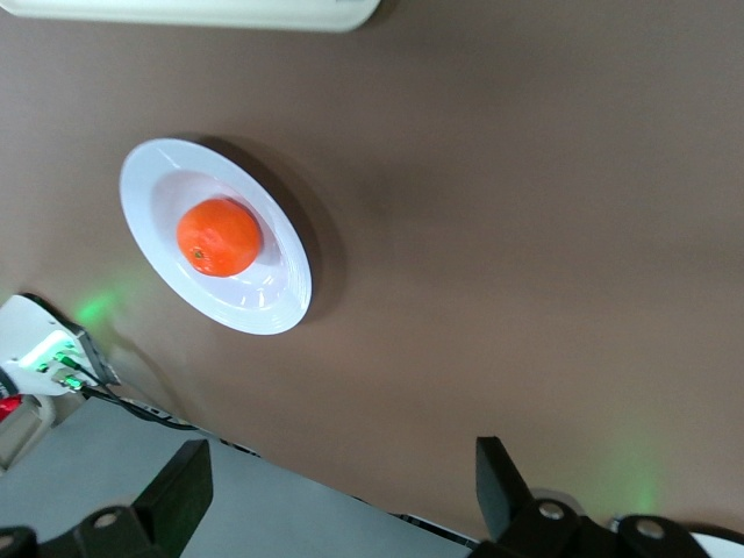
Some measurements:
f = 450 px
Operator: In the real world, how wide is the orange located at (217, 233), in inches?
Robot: Approximately 2.8in
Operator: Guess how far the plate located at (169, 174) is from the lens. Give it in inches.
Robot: Approximately 16.4in
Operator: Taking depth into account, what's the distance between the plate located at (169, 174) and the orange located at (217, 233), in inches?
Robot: Approximately 3.1in
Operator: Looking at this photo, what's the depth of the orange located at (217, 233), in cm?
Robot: Approximately 40.0cm
